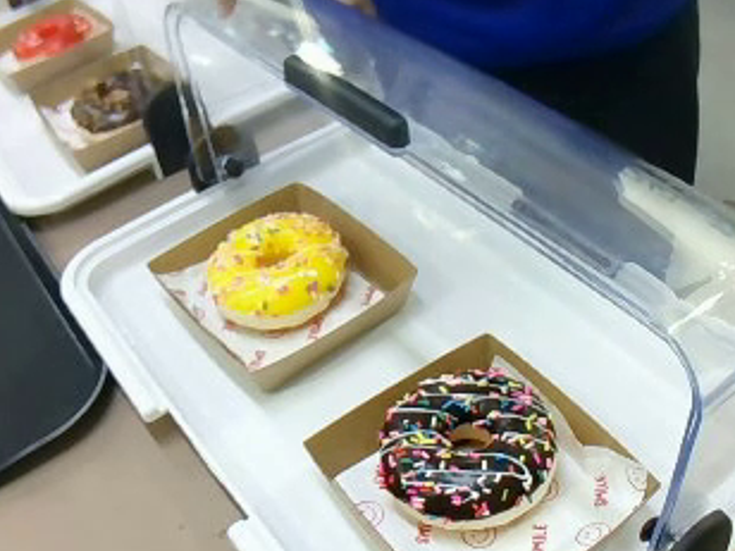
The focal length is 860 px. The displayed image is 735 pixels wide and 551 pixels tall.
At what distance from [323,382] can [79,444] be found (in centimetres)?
15.9

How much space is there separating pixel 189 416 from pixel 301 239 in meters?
0.140

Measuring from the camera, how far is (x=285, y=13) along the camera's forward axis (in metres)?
0.518

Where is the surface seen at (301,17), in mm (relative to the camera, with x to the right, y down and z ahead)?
(-40, -157, 508)

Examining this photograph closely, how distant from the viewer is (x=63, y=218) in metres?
0.690

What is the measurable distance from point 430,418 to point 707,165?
1.733 meters

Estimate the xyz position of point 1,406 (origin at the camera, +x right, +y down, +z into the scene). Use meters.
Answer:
(-0.249, 0.086, 0.544)

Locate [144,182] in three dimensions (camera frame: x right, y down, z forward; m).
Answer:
(-0.189, -0.080, 0.714)

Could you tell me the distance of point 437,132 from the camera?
385 mm

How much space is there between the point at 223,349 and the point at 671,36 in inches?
19.76

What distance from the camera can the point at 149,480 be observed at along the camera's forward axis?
0.489 metres

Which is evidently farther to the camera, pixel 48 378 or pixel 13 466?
pixel 48 378

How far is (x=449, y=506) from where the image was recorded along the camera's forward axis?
1.372ft

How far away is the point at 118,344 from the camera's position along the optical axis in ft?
1.774

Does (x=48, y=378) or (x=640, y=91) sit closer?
(x=48, y=378)

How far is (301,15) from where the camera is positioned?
1.689 ft

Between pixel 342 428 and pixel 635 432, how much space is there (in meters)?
0.165

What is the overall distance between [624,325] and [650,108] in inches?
13.57

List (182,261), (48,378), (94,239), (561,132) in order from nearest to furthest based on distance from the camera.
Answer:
(561,132) → (48,378) → (182,261) → (94,239)

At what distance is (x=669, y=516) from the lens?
1.079ft

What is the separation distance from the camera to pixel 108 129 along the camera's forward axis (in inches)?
29.25

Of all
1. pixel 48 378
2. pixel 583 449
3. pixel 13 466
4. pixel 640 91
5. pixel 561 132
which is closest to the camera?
pixel 561 132

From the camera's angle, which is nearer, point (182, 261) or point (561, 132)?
point (561, 132)
